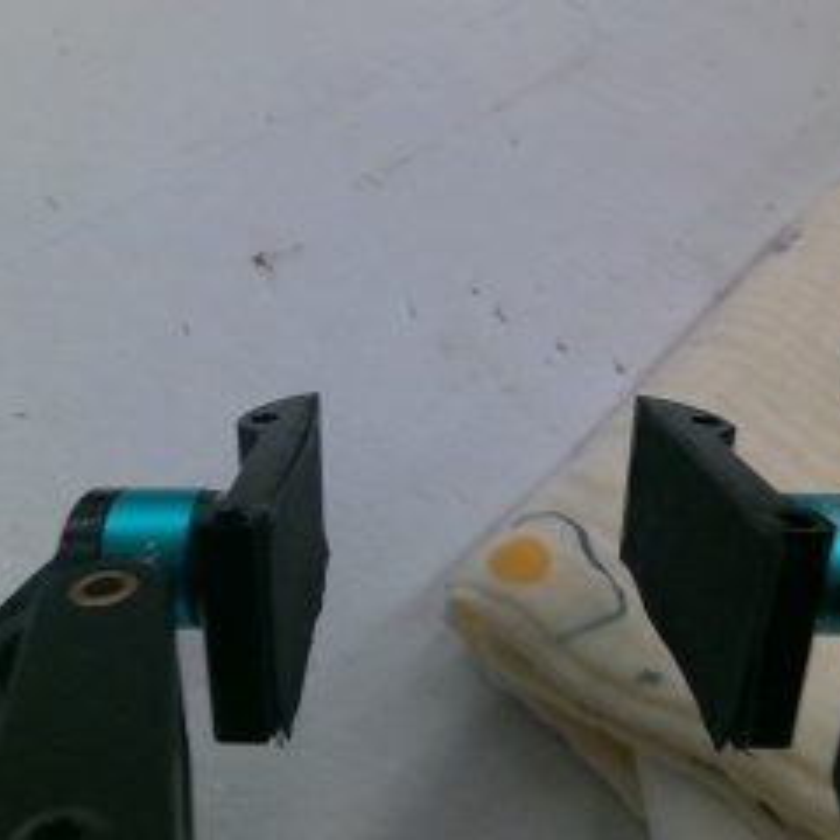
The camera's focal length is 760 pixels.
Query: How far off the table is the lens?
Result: about 0.13 m
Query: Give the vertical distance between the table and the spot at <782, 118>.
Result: about 0.00 m
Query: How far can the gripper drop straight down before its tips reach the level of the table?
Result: about 0.04 m
